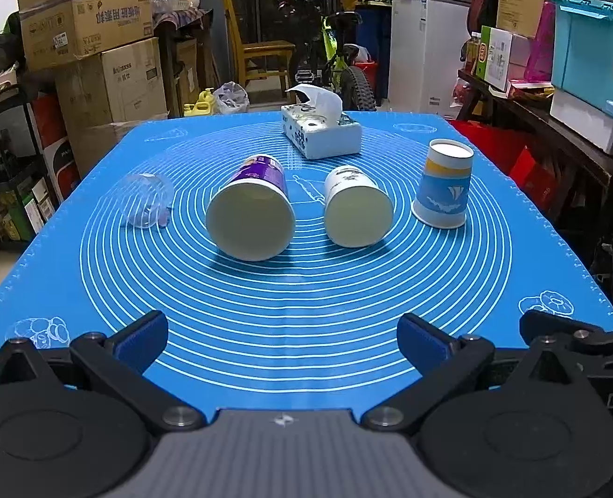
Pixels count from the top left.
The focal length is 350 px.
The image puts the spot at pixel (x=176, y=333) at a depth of 25.9 centimeters.
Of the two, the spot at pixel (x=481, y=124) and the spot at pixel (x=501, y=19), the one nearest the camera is the spot at pixel (x=501, y=19).
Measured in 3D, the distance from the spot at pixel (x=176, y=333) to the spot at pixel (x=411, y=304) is 19.5 centimeters.
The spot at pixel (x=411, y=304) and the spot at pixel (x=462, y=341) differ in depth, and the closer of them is the spot at pixel (x=462, y=341).
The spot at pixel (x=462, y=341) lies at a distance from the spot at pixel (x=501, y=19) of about 133.6 centimeters.
